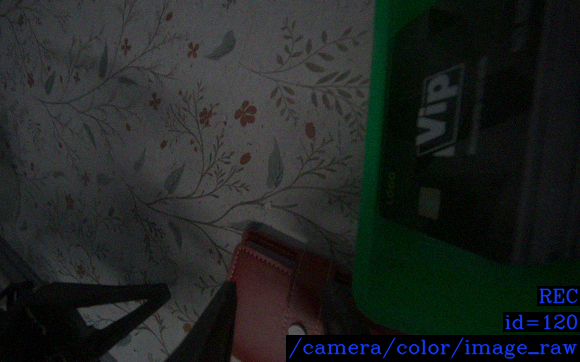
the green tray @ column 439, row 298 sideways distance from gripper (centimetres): right 6.5
